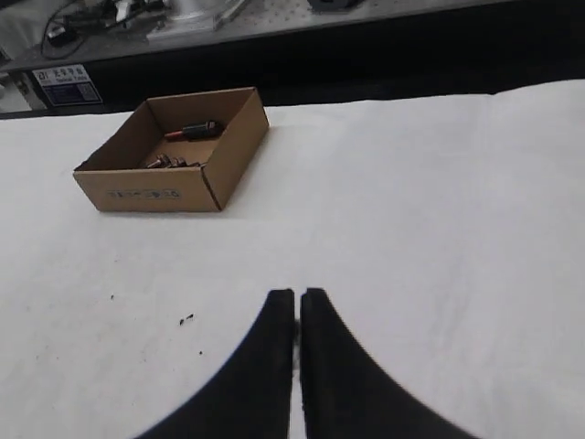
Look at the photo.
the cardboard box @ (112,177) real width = 18 centimeters.
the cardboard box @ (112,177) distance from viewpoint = 44 centimeters.
